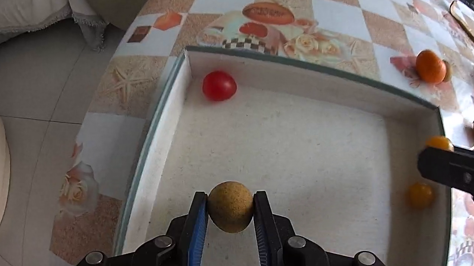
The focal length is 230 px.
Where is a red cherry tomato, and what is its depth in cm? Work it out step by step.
Pixel: (219, 85)
Endpoints: (202, 85), (236, 85)
Size in pixels = 236 - 202 = 34 px
Real size ≈ 2.4 cm
Depth = focal length × real size / size in pixels = 230 × 2.4 / 34 = 16.2 cm
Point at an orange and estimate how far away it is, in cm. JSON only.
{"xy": [420, 194], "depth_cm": 12.2}
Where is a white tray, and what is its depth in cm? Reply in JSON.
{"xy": [331, 142], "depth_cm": 15.3}
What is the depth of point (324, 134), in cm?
15.6
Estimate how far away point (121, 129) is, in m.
0.165
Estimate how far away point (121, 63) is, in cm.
19.0
